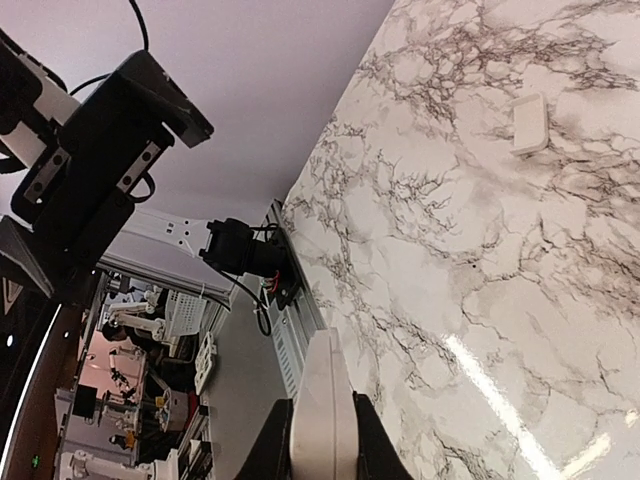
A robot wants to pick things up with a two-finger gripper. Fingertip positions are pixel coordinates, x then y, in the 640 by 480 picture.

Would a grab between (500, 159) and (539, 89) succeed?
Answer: Yes

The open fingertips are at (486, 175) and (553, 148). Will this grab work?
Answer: No

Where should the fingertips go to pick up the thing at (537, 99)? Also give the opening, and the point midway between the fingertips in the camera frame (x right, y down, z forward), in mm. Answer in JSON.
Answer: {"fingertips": [[522, 88], [544, 165]], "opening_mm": 90, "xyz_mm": [192, -99, 245]}

